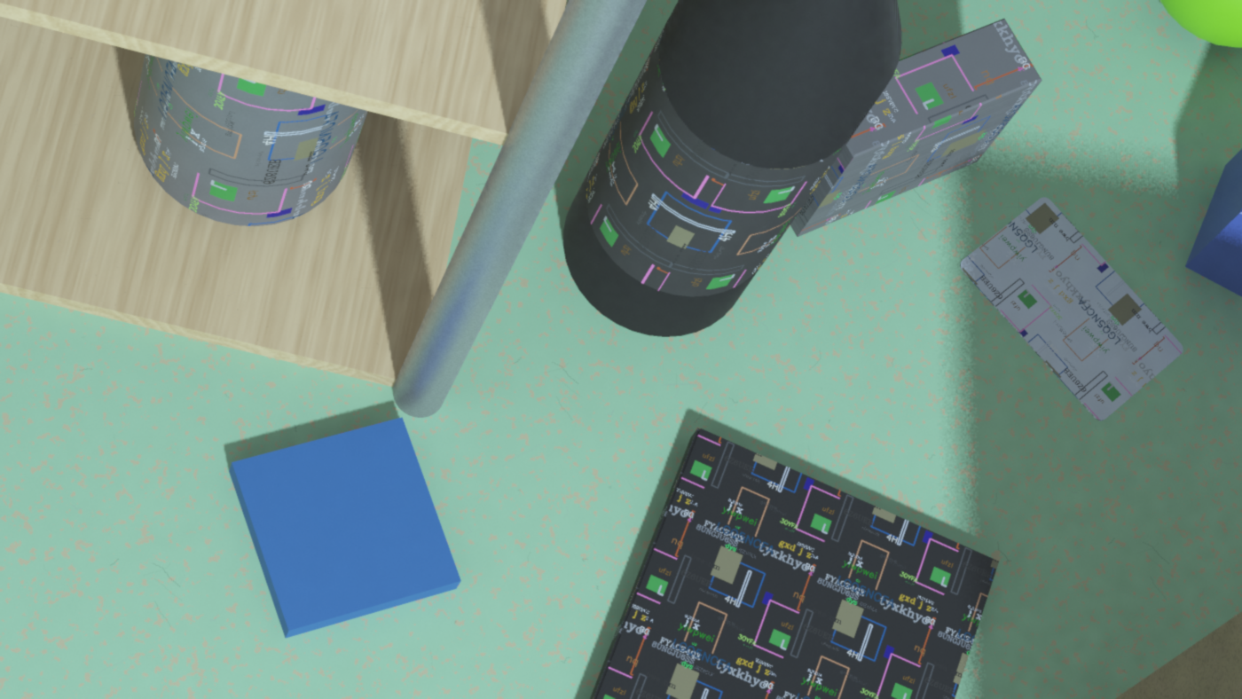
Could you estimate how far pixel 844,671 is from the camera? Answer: 106.6 cm.
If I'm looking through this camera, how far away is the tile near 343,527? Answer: 104.2 cm.
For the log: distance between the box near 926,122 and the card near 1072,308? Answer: 11.9 cm.
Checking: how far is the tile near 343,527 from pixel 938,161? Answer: 28.8 cm.
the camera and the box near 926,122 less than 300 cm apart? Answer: Yes.
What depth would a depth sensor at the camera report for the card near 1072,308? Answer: 116.3 cm.
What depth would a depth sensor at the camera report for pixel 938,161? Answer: 114.8 cm.
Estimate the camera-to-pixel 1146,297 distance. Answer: 117.5 cm.
